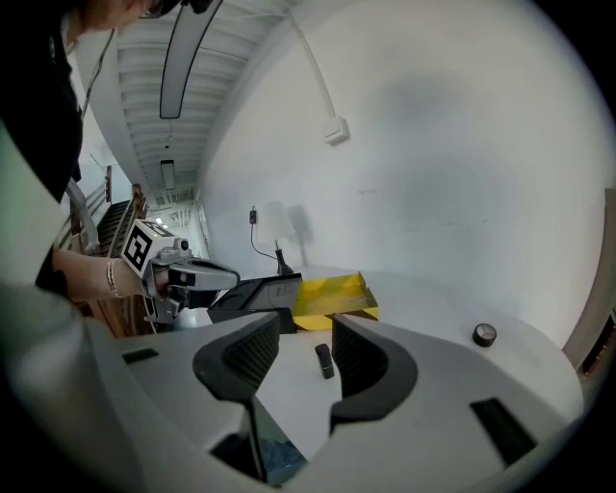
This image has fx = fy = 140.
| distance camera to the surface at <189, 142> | 1.594 meters |
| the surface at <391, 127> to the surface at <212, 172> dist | 2.206 meters |
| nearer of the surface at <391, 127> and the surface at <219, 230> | the surface at <391, 127> |
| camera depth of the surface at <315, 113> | 0.525 meters |
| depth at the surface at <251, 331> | 0.071 meters |
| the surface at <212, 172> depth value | 1.723 meters |
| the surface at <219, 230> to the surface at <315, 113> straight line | 2.019 meters |
